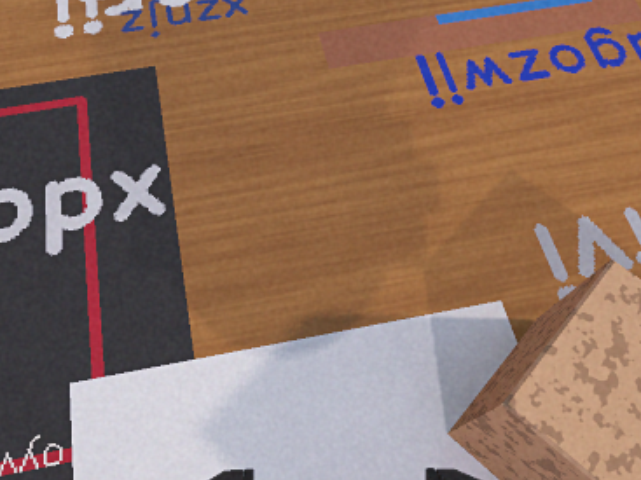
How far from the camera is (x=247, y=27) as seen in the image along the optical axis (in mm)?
241

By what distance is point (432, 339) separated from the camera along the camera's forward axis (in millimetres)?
190

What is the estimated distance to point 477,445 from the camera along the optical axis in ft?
0.542

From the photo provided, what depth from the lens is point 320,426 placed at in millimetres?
176

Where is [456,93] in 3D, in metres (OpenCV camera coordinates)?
(0.052, -0.057, 0.232)

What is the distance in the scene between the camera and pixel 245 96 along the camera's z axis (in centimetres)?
22.6

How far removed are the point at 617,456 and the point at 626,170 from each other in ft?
0.407

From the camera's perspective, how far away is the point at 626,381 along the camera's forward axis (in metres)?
0.138

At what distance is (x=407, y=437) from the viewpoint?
0.176 meters

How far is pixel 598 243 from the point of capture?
0.682ft

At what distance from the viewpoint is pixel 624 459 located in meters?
0.130

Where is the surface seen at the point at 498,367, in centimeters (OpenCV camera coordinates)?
(5.4, 3.9, 18.7)

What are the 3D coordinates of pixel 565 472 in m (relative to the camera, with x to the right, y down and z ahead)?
(0.053, 0.051, 0.136)
